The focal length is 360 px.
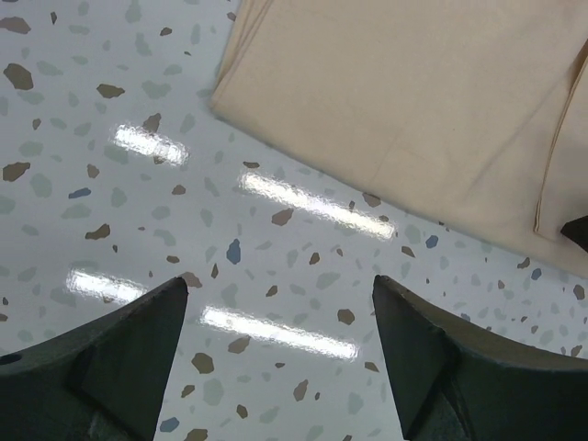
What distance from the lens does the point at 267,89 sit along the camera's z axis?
1.035ft

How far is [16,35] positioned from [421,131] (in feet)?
1.102

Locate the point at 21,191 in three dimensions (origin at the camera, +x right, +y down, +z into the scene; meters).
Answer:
(-0.211, -0.024, 0.268)

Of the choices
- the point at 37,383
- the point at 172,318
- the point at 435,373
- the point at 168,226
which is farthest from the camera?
the point at 168,226

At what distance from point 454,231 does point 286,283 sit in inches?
7.34

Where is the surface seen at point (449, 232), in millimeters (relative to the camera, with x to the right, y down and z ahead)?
(156, 10, 372)

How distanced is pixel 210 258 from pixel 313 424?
0.609 ft

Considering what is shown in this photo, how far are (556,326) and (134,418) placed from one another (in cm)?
47.3

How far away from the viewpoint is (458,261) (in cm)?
37.6

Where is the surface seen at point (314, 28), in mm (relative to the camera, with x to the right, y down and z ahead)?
(13, -179, 326)

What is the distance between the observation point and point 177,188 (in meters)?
0.298

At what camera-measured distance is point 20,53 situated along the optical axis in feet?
0.872

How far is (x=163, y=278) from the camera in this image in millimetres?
297

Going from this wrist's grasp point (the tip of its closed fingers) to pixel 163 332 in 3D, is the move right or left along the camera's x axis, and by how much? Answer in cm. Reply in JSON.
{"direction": "left", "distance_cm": 3.8}

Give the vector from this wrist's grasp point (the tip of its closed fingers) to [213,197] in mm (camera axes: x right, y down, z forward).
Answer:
(-66, -46, 158)

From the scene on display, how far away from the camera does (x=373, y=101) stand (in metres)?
0.338

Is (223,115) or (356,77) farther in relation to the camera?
(356,77)

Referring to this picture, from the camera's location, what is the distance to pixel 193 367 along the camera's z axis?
1.000 feet

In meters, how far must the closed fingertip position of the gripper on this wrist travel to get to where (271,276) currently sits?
0.176

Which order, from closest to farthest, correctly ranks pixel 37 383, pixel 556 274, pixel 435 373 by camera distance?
pixel 37 383, pixel 435 373, pixel 556 274

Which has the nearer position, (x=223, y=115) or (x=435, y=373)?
(x=435, y=373)

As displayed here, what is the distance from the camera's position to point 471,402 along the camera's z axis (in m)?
0.069

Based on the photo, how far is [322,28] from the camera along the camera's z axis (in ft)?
1.077

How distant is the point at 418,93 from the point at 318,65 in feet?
0.317

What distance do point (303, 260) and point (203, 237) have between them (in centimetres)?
9.2

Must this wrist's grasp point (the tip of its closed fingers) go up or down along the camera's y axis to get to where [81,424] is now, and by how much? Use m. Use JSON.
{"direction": "down", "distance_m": 0.018}
